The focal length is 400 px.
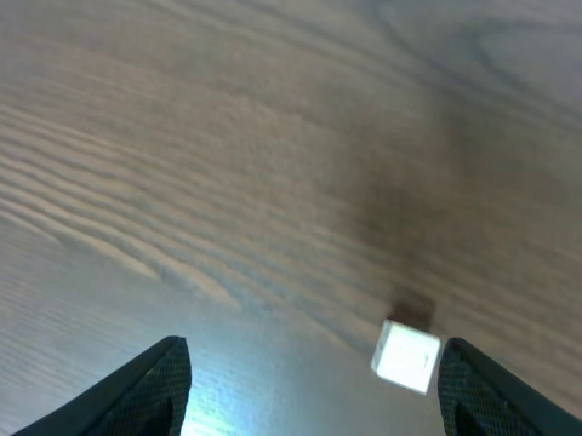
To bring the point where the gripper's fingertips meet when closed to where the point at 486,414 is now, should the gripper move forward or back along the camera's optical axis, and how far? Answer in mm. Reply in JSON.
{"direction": "back", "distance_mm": 26}

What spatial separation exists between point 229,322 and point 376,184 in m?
0.137

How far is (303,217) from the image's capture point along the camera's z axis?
27.3cm

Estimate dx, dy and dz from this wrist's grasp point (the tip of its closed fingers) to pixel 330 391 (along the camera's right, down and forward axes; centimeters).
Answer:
(2.1, 7.6, 15.3)

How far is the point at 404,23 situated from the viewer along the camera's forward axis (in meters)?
0.303

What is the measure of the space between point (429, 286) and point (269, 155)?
0.143 meters

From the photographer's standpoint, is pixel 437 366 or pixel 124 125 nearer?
pixel 437 366

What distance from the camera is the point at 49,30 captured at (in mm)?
316

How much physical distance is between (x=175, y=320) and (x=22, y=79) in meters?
0.220

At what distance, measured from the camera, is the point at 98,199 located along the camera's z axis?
0.283 metres

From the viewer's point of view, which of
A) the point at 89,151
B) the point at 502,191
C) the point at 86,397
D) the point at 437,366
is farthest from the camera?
the point at 89,151

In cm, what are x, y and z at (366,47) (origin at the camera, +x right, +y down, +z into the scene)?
(5.9, -13.1, 30.0)

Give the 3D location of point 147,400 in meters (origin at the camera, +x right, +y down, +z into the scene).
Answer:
(-0.027, 0.035, 0.076)

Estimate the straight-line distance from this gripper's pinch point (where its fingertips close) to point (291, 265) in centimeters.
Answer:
17.1

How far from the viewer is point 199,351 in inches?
10.12

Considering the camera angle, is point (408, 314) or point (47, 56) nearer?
point (408, 314)

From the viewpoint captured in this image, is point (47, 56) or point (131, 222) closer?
point (131, 222)

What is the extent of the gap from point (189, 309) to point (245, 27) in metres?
0.217

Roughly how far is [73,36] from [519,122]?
34.7cm

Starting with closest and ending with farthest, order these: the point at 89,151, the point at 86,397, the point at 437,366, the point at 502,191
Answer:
the point at 86,397 < the point at 437,366 < the point at 502,191 < the point at 89,151

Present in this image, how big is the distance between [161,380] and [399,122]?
251 millimetres

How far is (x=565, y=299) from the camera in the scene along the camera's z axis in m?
0.252

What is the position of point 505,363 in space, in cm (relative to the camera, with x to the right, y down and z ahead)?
(13.8, 9.4, 24.5)

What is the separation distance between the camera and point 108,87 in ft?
0.991

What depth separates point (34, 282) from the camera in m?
0.272

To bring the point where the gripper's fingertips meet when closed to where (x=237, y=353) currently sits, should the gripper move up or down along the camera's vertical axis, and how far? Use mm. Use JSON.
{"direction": "down", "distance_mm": 53}

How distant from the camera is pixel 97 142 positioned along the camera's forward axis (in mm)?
293
